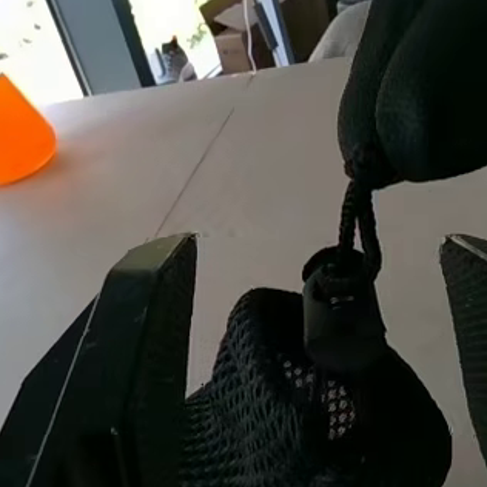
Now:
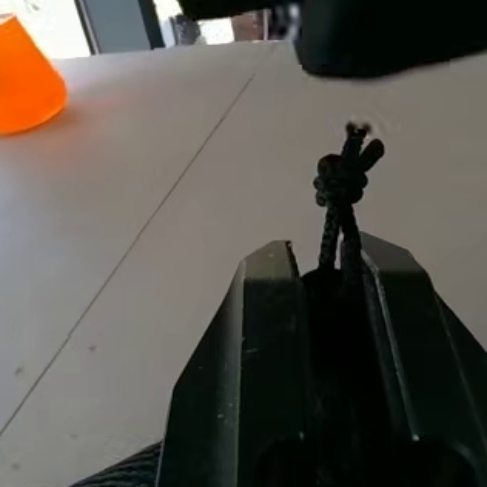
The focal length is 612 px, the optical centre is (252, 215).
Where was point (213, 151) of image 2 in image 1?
[197, 190]
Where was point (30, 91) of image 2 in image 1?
[21, 142]
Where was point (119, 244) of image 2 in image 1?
hidden
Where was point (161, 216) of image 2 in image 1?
hidden
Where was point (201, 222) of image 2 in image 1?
hidden
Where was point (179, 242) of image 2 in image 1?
hidden
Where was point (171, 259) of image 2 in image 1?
hidden
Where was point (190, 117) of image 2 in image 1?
[174, 157]
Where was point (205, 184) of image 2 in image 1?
[190, 223]
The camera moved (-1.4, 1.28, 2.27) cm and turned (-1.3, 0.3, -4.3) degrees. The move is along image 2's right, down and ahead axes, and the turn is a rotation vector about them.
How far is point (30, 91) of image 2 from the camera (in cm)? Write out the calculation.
Match in image 1: (21, 142)
Lens distortion: small
With the camera's turn undone = (21, 142) rotated by (1.3, -0.3, 4.3) degrees = (23, 110)
Parallax in y = 110 − 91 = 19 px
Pixels from centre = 110 − 215 = -105 px
Depth = (focal length × move down − pixels from centre × move ahead) ÷ parallax = (612 × 1.28 − (-105) × 2.27) ÷ 19 = (783.36 − (-238.35)) ÷ 19 = 1021.71 ÷ 19 = 53.8 cm
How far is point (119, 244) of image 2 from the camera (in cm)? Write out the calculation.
Match in image 1: hidden, so can't triangulate
Depth by eye ≈ 35.4 cm
